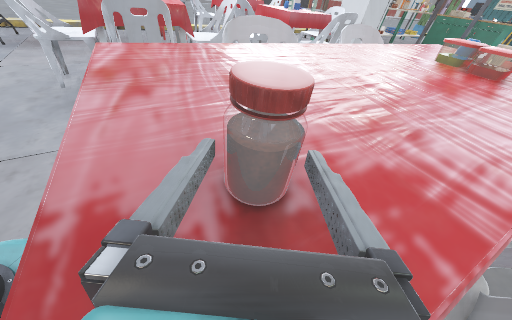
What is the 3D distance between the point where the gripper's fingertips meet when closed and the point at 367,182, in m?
0.138

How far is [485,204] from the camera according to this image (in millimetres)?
211

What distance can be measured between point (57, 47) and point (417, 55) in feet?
9.775

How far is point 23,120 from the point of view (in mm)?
1402

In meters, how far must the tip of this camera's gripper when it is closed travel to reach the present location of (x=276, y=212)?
0.058

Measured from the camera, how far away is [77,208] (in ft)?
0.523

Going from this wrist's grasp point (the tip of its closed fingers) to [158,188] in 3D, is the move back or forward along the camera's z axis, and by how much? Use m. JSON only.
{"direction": "back", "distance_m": 0.071}

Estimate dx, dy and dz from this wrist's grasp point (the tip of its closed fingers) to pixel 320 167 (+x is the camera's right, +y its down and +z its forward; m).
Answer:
(0.043, 0.012, -0.031)

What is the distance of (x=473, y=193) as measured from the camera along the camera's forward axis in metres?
0.222

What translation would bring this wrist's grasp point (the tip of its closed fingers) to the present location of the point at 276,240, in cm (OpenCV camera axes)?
(1.3, 7.3, -1.2)

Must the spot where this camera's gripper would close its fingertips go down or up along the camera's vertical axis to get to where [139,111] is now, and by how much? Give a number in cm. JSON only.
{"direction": "up", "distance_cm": 6.6}

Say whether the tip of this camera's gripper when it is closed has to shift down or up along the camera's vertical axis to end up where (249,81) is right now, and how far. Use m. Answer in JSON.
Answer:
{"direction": "up", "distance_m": 0.040}

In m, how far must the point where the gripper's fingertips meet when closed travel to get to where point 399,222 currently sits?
0.150

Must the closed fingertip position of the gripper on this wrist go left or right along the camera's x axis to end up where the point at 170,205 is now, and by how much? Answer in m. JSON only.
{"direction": "left", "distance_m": 0.044}

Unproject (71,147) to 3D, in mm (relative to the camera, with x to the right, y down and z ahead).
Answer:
(-207, -14, 211)

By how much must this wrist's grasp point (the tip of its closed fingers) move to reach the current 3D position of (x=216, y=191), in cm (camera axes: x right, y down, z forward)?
(-4.3, 3.8, 1.9)

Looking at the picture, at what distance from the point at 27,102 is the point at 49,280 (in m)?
2.369

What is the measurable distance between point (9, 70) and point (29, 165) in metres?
1.815

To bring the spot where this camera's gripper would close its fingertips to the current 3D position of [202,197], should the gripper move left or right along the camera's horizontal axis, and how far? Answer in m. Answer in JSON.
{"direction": "left", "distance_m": 0.055}

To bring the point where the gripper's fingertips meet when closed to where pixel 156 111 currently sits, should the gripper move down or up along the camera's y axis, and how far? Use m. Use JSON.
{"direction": "up", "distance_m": 0.067}
